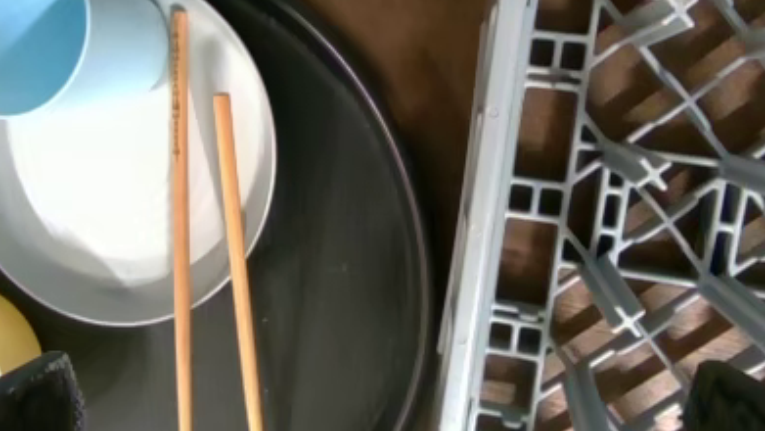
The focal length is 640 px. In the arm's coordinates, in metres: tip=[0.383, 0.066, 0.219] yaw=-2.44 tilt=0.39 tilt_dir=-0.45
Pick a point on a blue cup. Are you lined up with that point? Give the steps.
Blue cup: at (44, 32)
Where the gripper would land: (457, 195)
Error right in the image ≈ -0.195 m
Error up in the image ≈ 0.078 m
Image right, in the arm's axes = (cos(yaw), sin(yaw)) = (cos(-2.44), sin(-2.44)) = (-0.764, -0.645)
Image up, in the arm's axes = (-sin(yaw), cos(yaw)) = (0.645, -0.764)
Move = error right × image right + error up × image up = -0.195 × (-0.764, -0.645) + 0.078 × (0.645, -0.764) = (0.199, 0.066) m
Target = tip + move = (0.383, 0.066) + (0.199, 0.066) = (0.582, 0.132) m
Distance to move = √(0.199² + 0.066²) = 0.210 m
Lined up (within 0.02 m)? 0.210 ≥ 0.02, so no
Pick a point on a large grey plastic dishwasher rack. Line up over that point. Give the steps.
Large grey plastic dishwasher rack: at (740, 224)
Where the gripper would land: (457, 195)
Error right in the image ≈ 0.124 m
Error up in the image ≈ -0.008 m
Image right, in the arm's axes = (cos(yaw), sin(yaw)) = (cos(-2.44), sin(-2.44)) = (-0.764, -0.645)
Image up, in the arm's axes = (-sin(yaw), cos(yaw)) = (0.645, -0.764)
Move = error right × image right + error up × image up = 0.124 × (-0.764, -0.645) + (-0.008) × (0.645, -0.764) = (-0.100, -0.074) m
Target = tip + move = (0.383, 0.066) + (-0.100, -0.074) = (0.283, -0.008) m
Distance to move = √((-0.100)² + (-0.074)²) = 0.124 m
Lined up already (within 0.02 m)? 0.124 ≥ 0.02, so no
